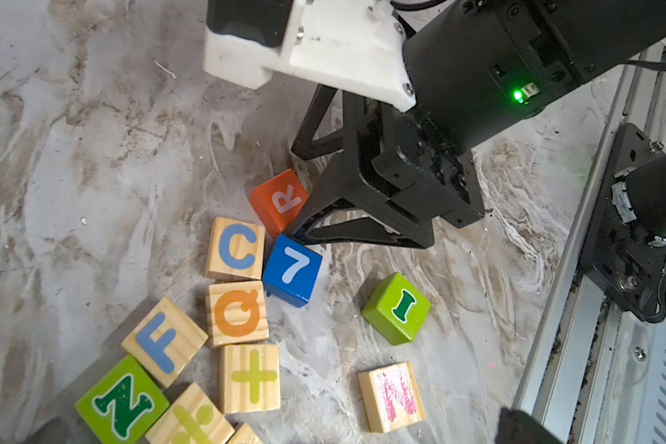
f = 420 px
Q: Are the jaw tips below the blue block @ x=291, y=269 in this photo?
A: yes
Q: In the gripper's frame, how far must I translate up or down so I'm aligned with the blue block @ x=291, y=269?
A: 5.6 cm down
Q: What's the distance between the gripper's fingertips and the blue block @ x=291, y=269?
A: 14.6 cm
